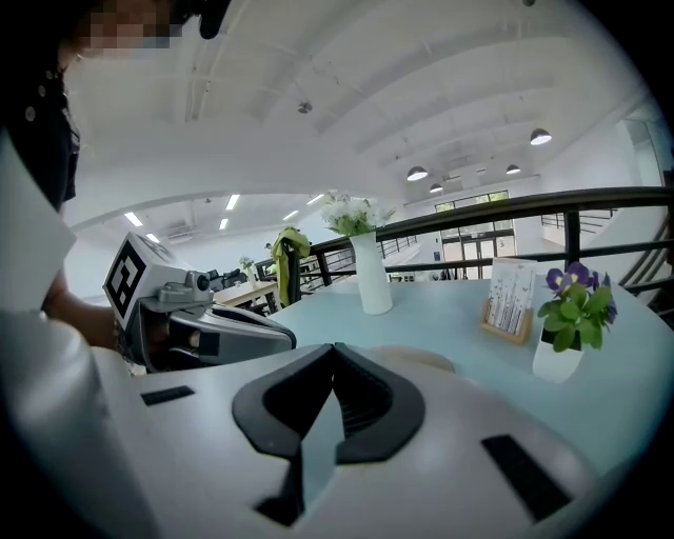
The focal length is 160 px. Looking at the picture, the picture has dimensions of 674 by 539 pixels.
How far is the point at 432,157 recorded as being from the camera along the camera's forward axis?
391.0 centimetres

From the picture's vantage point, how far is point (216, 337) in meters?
0.088

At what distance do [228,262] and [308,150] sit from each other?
164.60 inches

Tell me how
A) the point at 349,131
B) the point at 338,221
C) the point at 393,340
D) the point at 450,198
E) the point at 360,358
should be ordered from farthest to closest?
the point at 450,198 > the point at 349,131 > the point at 338,221 > the point at 393,340 > the point at 360,358

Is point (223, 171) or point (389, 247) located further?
point (389, 247)

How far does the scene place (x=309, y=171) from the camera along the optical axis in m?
3.121

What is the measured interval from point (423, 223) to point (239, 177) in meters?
2.920

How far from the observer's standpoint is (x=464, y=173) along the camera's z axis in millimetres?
4126

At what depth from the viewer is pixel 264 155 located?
2427 mm

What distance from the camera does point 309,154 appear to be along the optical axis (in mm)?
3009

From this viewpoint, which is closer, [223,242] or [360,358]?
[360,358]

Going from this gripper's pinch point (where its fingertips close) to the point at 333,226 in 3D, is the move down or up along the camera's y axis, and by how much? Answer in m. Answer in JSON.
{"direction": "up", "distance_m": 0.164}

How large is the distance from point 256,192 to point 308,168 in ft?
4.055

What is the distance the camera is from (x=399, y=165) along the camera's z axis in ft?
14.206

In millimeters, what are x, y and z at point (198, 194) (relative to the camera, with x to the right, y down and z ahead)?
(-2160, -1141, 1892)

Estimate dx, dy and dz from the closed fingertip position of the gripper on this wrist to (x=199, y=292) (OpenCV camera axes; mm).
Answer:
(-141, -26, 33)

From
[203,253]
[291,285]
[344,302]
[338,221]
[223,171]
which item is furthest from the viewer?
[203,253]

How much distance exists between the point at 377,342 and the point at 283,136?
12.133 ft

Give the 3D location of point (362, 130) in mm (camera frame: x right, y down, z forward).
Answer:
(631, -3313, 3114)

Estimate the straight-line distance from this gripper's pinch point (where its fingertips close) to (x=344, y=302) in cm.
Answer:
50.9

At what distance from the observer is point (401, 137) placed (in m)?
3.289

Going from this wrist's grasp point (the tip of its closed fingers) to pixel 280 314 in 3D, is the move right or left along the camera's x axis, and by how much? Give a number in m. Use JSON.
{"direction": "left", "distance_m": 0.233}

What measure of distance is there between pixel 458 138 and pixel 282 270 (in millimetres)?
5555

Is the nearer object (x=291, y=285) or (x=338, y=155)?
(x=291, y=285)

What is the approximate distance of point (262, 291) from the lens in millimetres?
1510

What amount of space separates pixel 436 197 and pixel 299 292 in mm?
6561

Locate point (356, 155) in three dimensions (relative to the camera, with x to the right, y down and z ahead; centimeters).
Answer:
(54.8, -309.7, 385.6)
